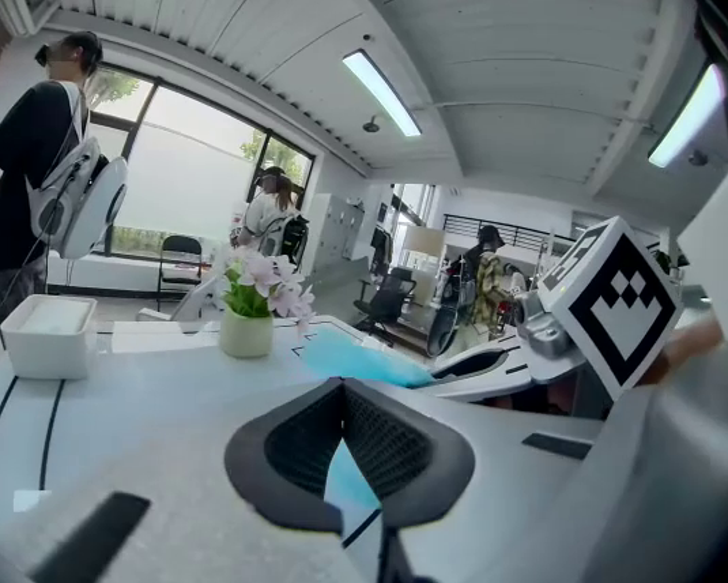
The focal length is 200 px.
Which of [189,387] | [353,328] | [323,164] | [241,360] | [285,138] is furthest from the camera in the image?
[323,164]

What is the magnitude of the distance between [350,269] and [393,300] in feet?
3.85

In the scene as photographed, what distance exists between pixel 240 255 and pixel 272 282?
100 millimetres

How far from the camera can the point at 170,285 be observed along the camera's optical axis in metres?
1.73

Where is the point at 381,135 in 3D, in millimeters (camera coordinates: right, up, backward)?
(313, 2287, -2574)

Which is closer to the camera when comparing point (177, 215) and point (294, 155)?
point (177, 215)

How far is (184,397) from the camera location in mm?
197

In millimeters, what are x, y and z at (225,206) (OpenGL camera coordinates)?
(-1861, 1141, -2268)

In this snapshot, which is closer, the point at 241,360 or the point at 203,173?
the point at 241,360

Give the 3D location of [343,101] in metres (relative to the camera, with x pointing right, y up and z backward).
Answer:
(-0.190, 2.318, -1.927)

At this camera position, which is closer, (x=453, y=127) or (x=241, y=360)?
(x=241, y=360)

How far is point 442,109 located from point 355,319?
2778 mm

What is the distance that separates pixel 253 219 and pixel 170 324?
997 millimetres

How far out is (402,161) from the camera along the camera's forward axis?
323.0cm

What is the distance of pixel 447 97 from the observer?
1525mm

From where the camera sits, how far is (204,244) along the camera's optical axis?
2220 mm

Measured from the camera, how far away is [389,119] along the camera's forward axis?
7.053 ft

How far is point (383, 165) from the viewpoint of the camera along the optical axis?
3.57 metres

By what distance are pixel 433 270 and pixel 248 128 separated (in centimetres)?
456.8

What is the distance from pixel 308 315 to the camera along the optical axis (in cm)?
38.3

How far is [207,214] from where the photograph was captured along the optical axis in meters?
2.12

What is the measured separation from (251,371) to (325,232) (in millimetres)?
2865

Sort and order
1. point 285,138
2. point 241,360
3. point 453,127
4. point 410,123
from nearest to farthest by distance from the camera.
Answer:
point 241,360 → point 410,123 → point 453,127 → point 285,138
